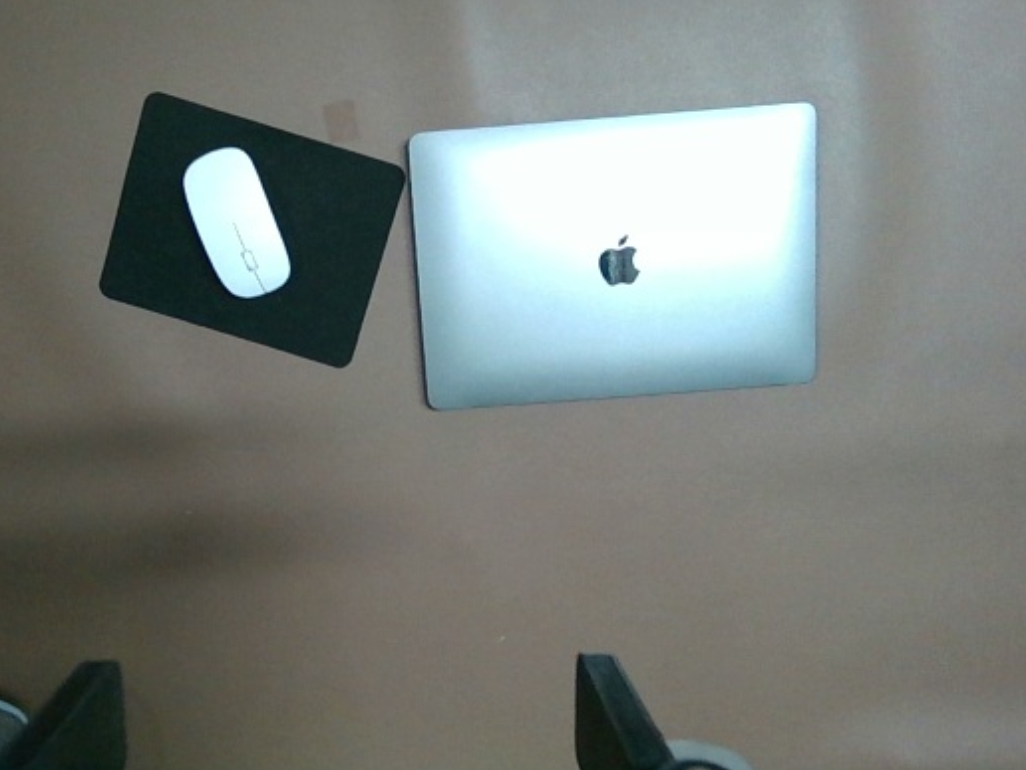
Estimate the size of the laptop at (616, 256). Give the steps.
True size ≈ 30.1 cm
Edge pixels: (419, 271), (815, 242)
Size in the image = √((815 − 419)² + (271 − 242)²) = 397 px
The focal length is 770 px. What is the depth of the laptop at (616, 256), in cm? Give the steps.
Distance = focal length × true size ÷ size in the image = 770 × 30.1 ÷ 397 = 58.4 cm
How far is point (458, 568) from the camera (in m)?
0.635
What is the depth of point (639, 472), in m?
0.618
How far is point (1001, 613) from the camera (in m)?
0.629
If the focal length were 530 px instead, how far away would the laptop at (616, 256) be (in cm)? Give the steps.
Distance = focal length × true size ÷ size in the image = 530 × 30.1 ÷ 397 = 40.2 cm
